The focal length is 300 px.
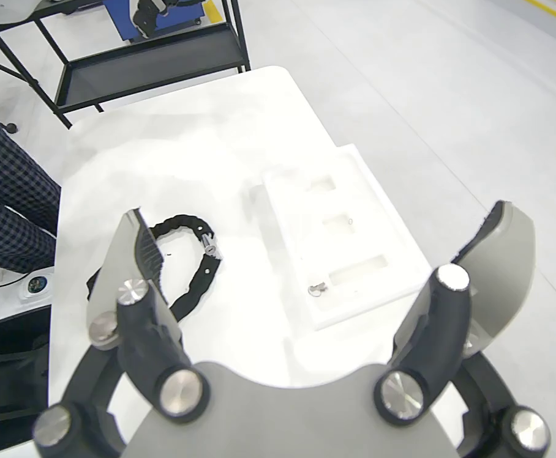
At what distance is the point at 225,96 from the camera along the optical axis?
737mm

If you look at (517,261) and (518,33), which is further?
(518,33)

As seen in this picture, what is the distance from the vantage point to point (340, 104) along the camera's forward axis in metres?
1.502

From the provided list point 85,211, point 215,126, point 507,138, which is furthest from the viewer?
point 507,138

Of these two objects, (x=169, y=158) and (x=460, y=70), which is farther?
(x=460, y=70)

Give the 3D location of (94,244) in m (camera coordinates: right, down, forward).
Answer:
(-0.345, 0.028, 0.580)

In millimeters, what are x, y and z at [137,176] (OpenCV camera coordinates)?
(-306, -114, 647)

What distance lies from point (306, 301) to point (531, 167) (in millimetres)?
1391

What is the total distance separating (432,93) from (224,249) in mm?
1521

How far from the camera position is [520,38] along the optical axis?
156.2 cm

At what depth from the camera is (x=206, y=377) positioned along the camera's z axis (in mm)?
66

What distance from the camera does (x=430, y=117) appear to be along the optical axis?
1385 mm

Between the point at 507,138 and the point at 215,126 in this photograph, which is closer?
the point at 215,126

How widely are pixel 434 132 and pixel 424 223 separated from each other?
51.8 cm

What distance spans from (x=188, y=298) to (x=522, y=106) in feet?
5.997

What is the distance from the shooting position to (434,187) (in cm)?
121.8

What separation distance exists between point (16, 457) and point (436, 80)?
203.4 cm

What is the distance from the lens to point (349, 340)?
1.484 ft

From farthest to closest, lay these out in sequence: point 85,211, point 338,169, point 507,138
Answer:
point 507,138, point 85,211, point 338,169

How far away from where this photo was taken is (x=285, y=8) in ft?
6.482

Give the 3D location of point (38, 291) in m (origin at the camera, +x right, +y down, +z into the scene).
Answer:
(-0.625, 0.163, 0.812)

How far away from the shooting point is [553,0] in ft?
5.484

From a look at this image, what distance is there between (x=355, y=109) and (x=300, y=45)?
67.7 centimetres
